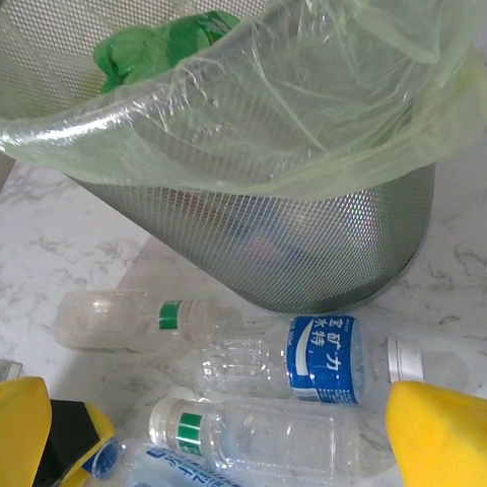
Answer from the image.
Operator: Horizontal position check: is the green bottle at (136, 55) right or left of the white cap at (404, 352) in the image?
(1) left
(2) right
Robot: 1
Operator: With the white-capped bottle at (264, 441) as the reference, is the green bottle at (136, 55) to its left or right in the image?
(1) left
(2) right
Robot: 1
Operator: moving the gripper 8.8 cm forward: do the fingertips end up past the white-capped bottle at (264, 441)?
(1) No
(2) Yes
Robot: 1
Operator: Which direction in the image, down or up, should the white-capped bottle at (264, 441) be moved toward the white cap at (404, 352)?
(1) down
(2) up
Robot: 2
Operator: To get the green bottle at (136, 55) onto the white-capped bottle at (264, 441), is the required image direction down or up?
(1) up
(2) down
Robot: 2
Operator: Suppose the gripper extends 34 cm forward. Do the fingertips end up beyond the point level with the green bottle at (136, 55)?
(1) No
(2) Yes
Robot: 2
